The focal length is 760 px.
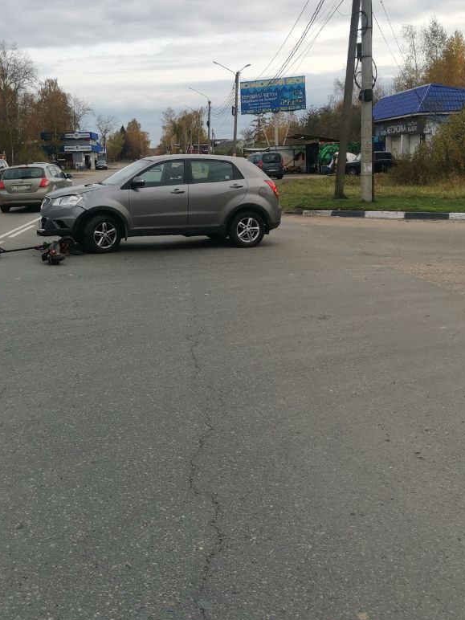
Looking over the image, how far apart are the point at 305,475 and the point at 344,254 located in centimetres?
918

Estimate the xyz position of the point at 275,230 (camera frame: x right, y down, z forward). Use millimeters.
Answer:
(949, -1784, 17022)

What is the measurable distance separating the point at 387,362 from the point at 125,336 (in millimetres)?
2443

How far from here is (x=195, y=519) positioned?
353 cm

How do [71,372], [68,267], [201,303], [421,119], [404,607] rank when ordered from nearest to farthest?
1. [404,607]
2. [71,372]
3. [201,303]
4. [68,267]
5. [421,119]

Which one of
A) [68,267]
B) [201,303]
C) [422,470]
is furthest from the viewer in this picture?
[68,267]

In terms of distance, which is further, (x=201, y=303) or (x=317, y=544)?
(x=201, y=303)

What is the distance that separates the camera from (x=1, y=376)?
584 cm

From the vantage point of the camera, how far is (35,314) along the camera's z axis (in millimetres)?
8178

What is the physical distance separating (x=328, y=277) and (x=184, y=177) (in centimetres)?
372

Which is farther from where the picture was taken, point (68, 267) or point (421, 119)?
point (421, 119)

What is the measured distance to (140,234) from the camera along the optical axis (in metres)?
13.1

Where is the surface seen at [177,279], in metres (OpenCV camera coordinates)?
(-0.75, -0.43, 10.35)

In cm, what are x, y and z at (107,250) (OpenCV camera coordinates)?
(-217, -102, 1295)

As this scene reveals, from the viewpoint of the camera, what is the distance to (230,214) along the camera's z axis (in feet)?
43.3

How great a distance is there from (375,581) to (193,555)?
2.43 ft

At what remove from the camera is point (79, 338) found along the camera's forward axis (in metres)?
7.08

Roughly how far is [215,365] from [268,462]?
2.01 m

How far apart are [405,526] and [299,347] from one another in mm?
3295

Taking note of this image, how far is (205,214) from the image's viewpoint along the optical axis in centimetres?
1304

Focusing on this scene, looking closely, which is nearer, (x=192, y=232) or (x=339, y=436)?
(x=339, y=436)

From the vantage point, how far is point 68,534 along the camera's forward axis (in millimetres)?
3360

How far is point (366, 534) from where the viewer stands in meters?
3.44
